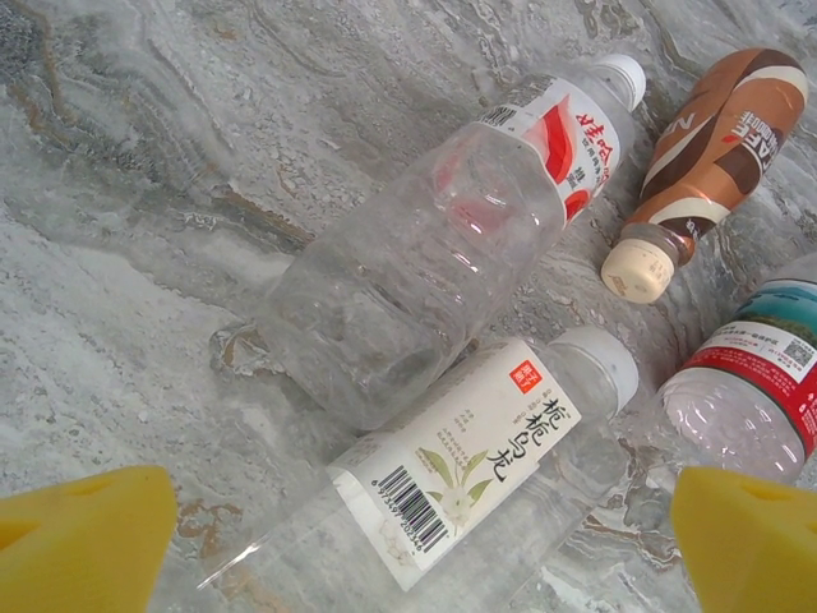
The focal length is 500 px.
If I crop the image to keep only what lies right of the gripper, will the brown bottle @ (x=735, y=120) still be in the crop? yes
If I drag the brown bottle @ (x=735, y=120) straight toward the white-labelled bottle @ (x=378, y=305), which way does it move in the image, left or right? left
